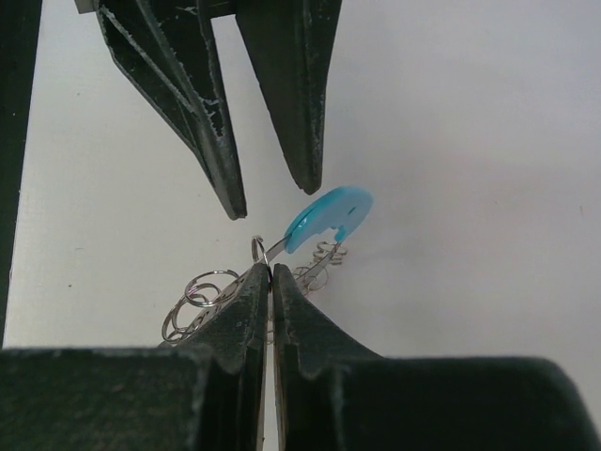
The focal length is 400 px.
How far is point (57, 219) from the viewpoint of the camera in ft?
0.870

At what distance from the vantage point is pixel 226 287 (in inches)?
11.24

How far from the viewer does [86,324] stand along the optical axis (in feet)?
0.840

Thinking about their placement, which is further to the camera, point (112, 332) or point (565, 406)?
point (112, 332)

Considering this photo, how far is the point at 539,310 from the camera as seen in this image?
38.9 centimetres

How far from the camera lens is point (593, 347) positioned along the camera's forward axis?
1.308 feet

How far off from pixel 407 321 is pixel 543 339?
14.3cm

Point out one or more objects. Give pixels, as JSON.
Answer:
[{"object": "light blue band", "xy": [329, 214]}]

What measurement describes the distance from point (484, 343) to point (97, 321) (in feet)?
1.024

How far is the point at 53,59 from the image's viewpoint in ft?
0.957

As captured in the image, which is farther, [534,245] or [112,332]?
[534,245]

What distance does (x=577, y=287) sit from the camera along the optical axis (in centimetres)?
41.2

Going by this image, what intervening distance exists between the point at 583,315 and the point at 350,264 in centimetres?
25.0

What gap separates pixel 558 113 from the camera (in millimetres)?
472

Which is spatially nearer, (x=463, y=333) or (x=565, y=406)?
(x=565, y=406)

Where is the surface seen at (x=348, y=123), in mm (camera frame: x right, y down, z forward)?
(43, -92, 370)

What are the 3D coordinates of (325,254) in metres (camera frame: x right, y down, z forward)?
(0.019, 0.023, 0.323)

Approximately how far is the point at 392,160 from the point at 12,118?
12.19 inches
